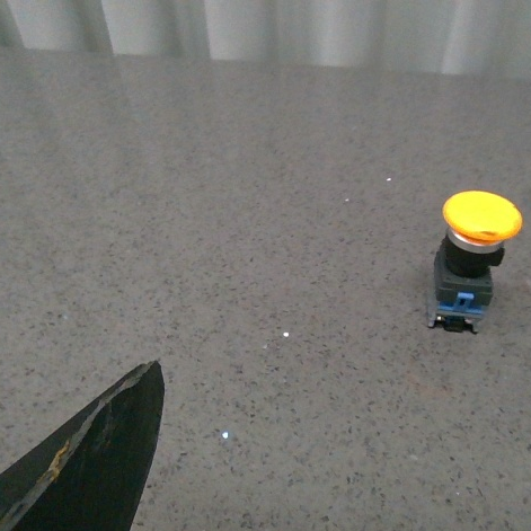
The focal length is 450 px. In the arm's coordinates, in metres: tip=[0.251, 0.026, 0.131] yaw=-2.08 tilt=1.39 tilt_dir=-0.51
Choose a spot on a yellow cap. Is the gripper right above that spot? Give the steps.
Yellow cap: at (483, 217)
Where the gripper would land: below the image
Error right in the image ~ 0.082 m
Error up in the image ~ 0.126 m
Image right, in the arm's axes = (cos(yaw), sin(yaw)) = (cos(-2.08), sin(-2.08)) = (-0.487, -0.873)
Image up, in the arm's axes = (-sin(yaw), cos(yaw)) = (0.873, -0.487)
Move = error right * image right + error up * image up = 0.082 * (-0.487, -0.873) + 0.126 * (0.873, -0.487) = (0.070, -0.133) m
Target = tip + move = (0.251, 0.026) + (0.070, -0.133) = (0.321, -0.107) m
Distance to move = sqrt(0.070**2 + (-0.133)**2) = 0.150 m
Lined up (within 0.02 m)? 0.150 >= 0.02, so no
